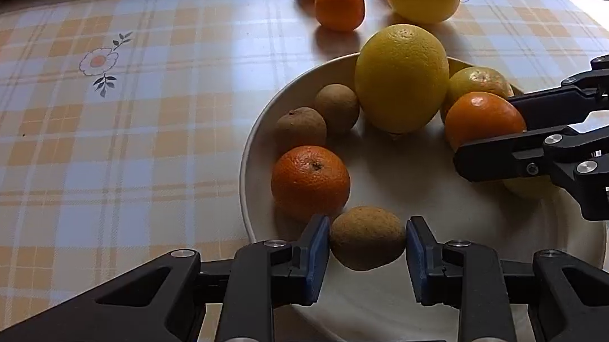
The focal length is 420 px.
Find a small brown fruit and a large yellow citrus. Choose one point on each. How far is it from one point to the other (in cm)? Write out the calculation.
Small brown fruit: at (365, 235), depth ≈ 14.3 cm
Large yellow citrus: at (402, 63), depth ≈ 22.0 cm
Gap in the image plane ≈ 7.4 cm
Depth gap = 22.0 - 14.3 = 7.7 cm
Straight-line distance = sqrt(gap in the image plane^2 + depth gap^2) = sqrt(7.4^2 + 7.7^2) = 10.7 cm
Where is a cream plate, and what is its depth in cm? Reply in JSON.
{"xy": [405, 175], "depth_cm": 23.3}
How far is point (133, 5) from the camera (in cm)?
30.8
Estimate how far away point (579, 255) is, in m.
0.194
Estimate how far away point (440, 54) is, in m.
0.232
